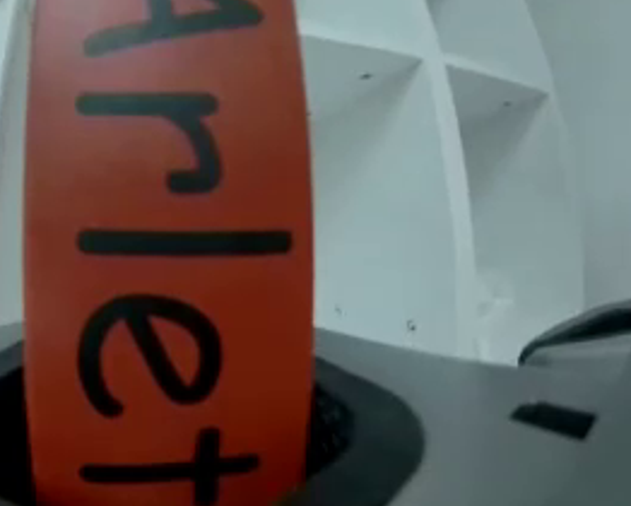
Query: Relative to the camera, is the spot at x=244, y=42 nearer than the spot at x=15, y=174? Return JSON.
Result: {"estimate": true}
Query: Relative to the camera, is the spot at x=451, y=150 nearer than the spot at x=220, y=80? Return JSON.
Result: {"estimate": false}
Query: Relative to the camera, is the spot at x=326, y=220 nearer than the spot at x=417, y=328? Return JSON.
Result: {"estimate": false}
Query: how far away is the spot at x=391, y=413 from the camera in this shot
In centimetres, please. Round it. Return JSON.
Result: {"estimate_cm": 7}
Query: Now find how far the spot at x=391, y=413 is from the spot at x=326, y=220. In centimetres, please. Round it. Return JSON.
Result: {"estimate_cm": 48}
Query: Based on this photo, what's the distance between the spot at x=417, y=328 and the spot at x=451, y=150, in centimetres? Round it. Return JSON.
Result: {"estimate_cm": 18}
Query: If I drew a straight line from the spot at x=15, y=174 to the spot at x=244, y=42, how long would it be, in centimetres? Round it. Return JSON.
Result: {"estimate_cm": 23}
